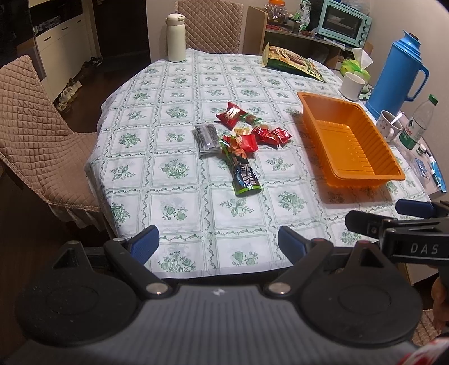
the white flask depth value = 60.2 cm
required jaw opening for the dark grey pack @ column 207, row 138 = 4.5 cm
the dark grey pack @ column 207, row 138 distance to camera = 39.7 cm
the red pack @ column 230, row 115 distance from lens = 44.2 cm
